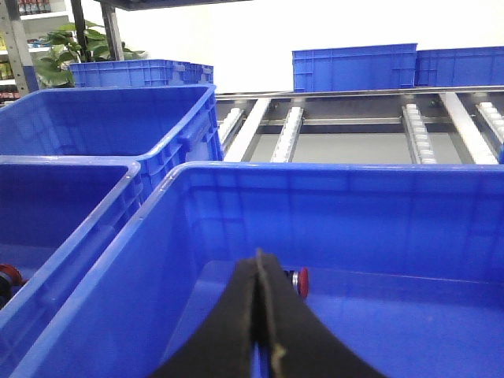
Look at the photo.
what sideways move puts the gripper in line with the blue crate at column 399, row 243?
Right 17.8 centimeters.
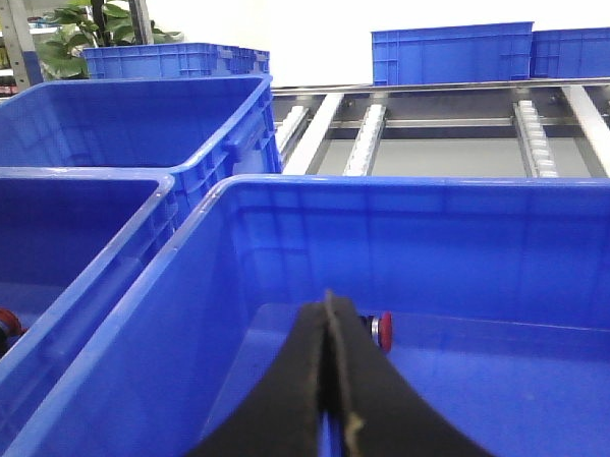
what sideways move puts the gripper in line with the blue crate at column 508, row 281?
Right 17.6 centimeters.
